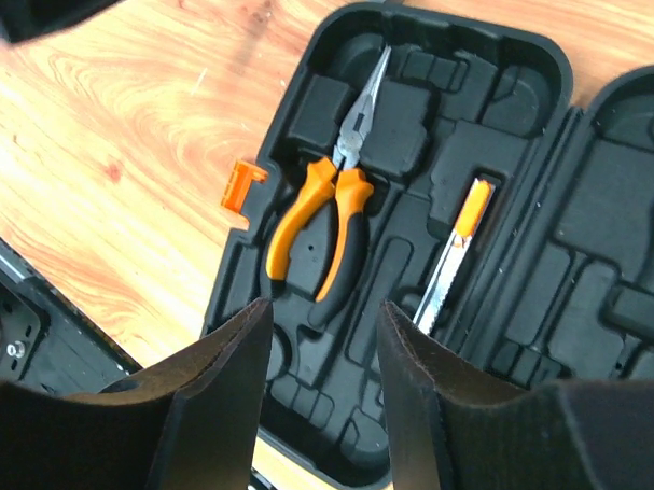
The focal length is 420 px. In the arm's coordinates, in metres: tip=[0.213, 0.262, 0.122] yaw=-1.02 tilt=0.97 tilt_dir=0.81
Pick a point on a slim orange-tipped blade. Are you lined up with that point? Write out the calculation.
Slim orange-tipped blade: pixel (458, 252)
Going straight down, the gripper lands at: (394, 297)
Error right in the image ≈ 0.040 m
Error up in the image ≈ 0.025 m
Image right, in the arm's axes = (cos(yaw), sin(yaw)) = (cos(-1.02), sin(-1.02)) = (0.523, -0.852)
Image up, in the arm's axes = (-sin(yaw), cos(yaw)) = (0.852, 0.523)
Move = error right × image right + error up × image up = 0.040 × (0.523, -0.852) + 0.025 × (0.852, 0.523) = (0.042, -0.021) m
Goal = tip + move = (0.213, 0.262) + (0.042, -0.021) = (0.255, 0.241) m
Length of the move = √(0.042² + (-0.021)²) = 0.047 m
Lined up (within 0.02 m)? 0.047 ≥ 0.02, so no
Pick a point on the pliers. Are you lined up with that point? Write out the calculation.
Pliers: pixel (334, 194)
Going straight down, the gripper lands at: (394, 297)
Error right in the image ≈ -0.031 m
Error up in the image ≈ 0.061 m
Image right, in the arm's axes = (cos(yaw), sin(yaw)) = (cos(-1.02), sin(-1.02)) = (0.523, -0.852)
Image up, in the arm's axes = (-sin(yaw), cos(yaw)) = (0.852, 0.523)
Move = error right × image right + error up × image up = -0.031 × (0.523, -0.852) + 0.061 × (0.852, 0.523) = (0.036, 0.058) m
Goal = tip + move = (0.213, 0.262) + (0.036, 0.058) = (0.249, 0.320) m
Length of the move = √(0.036² + 0.058²) = 0.068 m
Lined up (within 0.02 m)? 0.068 ≥ 0.02, so no
